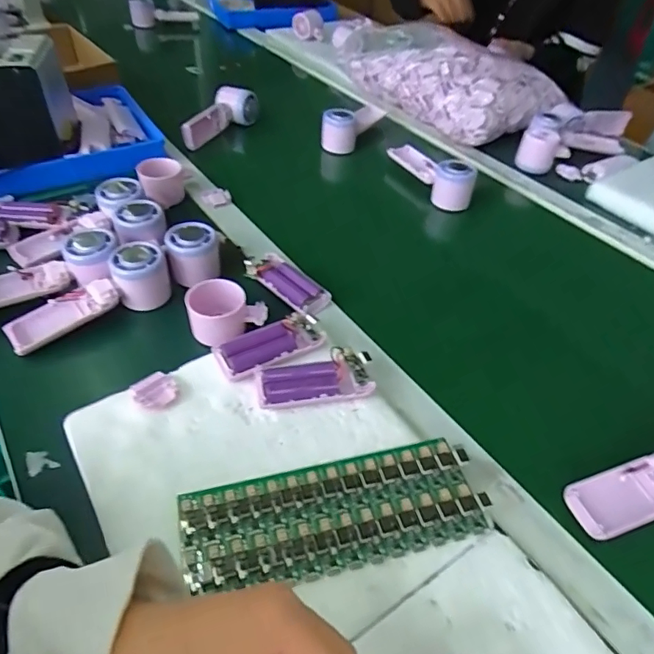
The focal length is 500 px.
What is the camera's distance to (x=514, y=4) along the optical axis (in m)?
1.189

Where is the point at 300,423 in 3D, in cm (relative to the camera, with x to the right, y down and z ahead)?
(-2.3, 8.4, 43.2)

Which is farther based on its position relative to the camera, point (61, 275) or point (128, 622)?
point (61, 275)

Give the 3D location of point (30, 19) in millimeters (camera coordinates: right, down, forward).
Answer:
(-698, -724, 1169)

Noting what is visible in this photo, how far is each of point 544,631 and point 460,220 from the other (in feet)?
2.234

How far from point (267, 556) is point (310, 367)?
168 millimetres

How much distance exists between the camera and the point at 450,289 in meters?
0.887

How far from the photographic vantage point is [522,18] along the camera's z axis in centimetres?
122.2

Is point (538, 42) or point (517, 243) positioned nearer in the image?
point (517, 243)

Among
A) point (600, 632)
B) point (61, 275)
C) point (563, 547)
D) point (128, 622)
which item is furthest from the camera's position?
point (61, 275)

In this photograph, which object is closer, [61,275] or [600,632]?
[600,632]

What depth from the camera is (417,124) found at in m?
0.948

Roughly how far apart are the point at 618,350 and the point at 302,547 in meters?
0.638

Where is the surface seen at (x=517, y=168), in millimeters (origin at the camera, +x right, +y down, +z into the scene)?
(313, -260, 816)

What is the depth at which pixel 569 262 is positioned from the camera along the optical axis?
80.2cm

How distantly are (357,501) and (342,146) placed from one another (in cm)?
63.7

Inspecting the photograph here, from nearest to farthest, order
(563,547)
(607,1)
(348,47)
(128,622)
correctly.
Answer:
1. (128,622)
2. (563,547)
3. (348,47)
4. (607,1)

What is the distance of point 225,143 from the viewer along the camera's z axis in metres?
0.857

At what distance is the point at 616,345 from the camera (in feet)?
2.529

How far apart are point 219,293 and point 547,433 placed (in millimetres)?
593

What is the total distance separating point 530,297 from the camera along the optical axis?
0.835 metres

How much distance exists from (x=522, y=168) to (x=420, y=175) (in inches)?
7.63

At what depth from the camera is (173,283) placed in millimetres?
569
